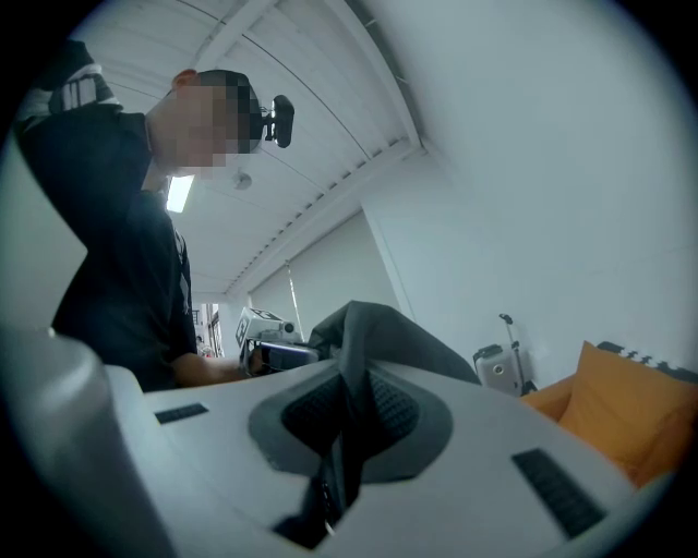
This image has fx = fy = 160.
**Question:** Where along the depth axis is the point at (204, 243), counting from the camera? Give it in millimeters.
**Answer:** Estimated at 2006 millimeters.

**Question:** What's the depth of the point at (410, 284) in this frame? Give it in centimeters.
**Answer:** Estimated at 142.9 centimeters.

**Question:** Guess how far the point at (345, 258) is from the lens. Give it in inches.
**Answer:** It's roughly 81.4 inches from the lens.

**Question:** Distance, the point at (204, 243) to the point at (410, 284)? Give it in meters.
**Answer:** Roughly 2.890 meters in a straight line.

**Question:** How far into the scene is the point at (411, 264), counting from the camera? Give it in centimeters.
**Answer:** Approximately 144.1 centimeters.

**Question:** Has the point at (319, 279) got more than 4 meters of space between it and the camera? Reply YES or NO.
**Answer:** NO

